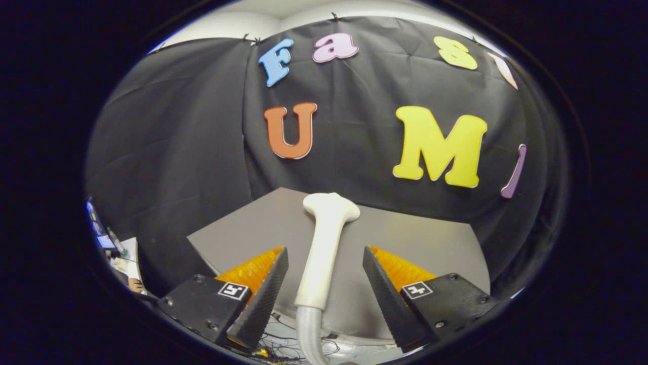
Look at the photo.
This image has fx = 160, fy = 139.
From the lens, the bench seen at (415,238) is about 25.3 cm away.
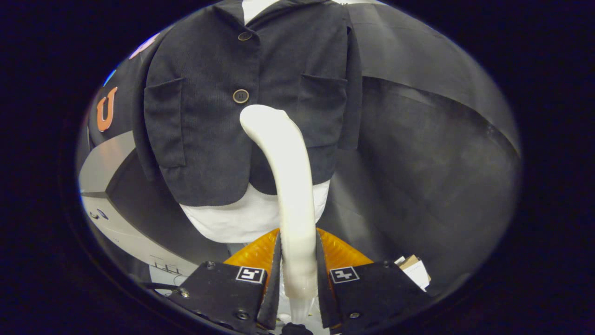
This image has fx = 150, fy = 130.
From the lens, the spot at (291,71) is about 15.2 cm away.
